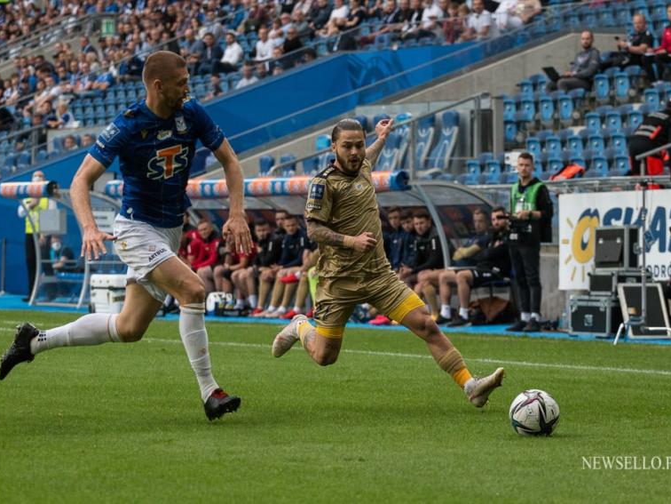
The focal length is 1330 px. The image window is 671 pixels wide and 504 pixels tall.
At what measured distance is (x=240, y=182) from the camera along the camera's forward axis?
8.64 metres

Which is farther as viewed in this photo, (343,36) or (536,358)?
(343,36)

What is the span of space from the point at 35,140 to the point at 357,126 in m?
25.0

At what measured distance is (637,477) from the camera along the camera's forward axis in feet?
20.3

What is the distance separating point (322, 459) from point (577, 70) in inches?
756

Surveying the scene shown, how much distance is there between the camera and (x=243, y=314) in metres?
22.2

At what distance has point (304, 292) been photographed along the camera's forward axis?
68.7ft

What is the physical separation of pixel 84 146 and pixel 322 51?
19.6 ft

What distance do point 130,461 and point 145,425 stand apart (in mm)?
1468

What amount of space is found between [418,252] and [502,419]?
11361 millimetres

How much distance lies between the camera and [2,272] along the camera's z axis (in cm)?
3097

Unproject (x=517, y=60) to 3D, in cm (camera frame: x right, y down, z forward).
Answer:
(369, -390, 2713)

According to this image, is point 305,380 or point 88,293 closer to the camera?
point 305,380

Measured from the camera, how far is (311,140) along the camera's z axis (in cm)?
2677

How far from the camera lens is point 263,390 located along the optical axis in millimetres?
10244

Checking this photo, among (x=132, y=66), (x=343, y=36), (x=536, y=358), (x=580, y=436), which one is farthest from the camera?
(x=132, y=66)

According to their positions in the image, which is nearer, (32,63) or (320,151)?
(320,151)

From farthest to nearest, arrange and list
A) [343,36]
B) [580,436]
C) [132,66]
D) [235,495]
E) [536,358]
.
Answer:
[132,66] → [343,36] → [536,358] → [580,436] → [235,495]

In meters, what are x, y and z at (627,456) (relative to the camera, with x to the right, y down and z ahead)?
(1.49, 1.04, 6.80)

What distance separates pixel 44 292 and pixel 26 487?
19.9 meters

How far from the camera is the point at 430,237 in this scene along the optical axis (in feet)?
64.7

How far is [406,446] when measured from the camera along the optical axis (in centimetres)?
721

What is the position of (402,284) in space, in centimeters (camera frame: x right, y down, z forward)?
(46, 22, 915)
